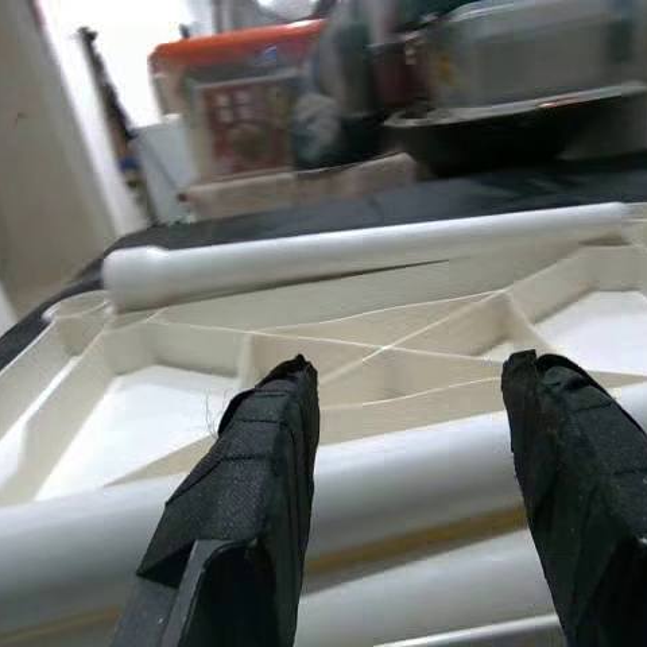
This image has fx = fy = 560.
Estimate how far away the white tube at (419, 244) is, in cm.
40.7
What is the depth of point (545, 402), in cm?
8.6
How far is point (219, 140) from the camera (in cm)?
113.3
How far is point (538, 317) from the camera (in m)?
0.36
